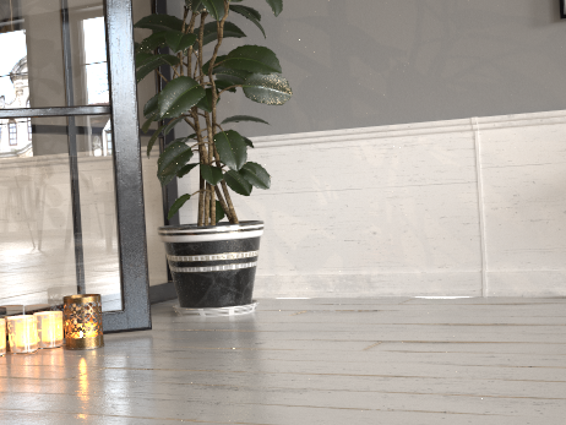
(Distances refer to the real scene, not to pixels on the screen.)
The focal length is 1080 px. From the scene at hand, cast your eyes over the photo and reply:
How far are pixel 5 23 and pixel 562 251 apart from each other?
6.25ft

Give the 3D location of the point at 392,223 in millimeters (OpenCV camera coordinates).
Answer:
(380, 38, 3835)

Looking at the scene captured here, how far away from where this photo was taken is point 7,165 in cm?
302

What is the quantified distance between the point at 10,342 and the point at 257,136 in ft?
4.87

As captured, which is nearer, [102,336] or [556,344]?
[556,344]

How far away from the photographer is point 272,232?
403cm

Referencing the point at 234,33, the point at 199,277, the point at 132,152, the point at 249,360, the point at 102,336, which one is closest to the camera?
the point at 249,360

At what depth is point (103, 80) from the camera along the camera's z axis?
10.2 feet

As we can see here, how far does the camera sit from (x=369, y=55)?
3.84m

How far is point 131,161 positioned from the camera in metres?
3.12

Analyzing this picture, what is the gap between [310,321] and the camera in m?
3.23

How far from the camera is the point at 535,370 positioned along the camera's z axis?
226 cm

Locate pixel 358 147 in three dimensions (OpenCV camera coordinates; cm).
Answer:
(26, -23, 387)

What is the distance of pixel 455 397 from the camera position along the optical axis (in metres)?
2.03

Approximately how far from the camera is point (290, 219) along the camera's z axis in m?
3.99

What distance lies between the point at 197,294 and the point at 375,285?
2.28 ft

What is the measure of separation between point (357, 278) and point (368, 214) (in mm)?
229

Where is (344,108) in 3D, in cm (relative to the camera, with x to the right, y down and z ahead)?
(22, -37, 389)

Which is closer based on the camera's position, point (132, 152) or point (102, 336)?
point (102, 336)

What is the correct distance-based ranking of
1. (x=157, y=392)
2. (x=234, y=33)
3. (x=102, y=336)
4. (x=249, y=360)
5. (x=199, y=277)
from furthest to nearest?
1. (x=234, y=33)
2. (x=199, y=277)
3. (x=102, y=336)
4. (x=249, y=360)
5. (x=157, y=392)

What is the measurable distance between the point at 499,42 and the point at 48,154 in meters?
1.56

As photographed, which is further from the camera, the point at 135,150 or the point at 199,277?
the point at 199,277

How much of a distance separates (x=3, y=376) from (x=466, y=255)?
179cm
